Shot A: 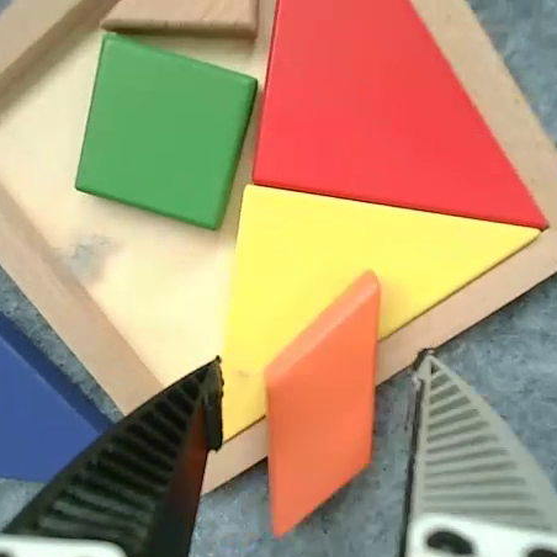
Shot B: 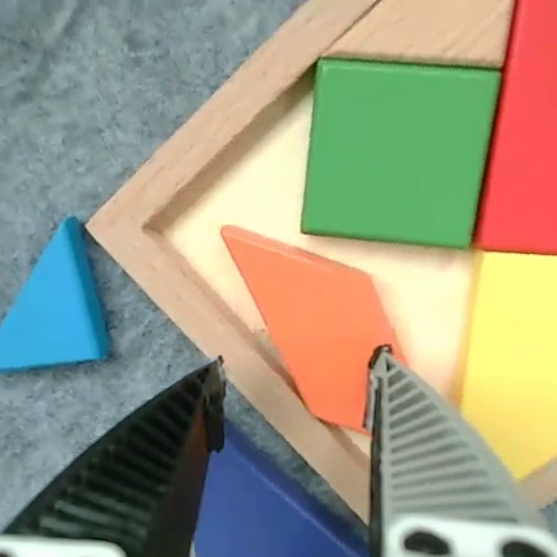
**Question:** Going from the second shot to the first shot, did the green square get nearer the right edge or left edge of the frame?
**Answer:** left edge

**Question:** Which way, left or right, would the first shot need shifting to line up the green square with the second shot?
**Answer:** right

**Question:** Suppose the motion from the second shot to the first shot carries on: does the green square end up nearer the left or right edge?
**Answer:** left

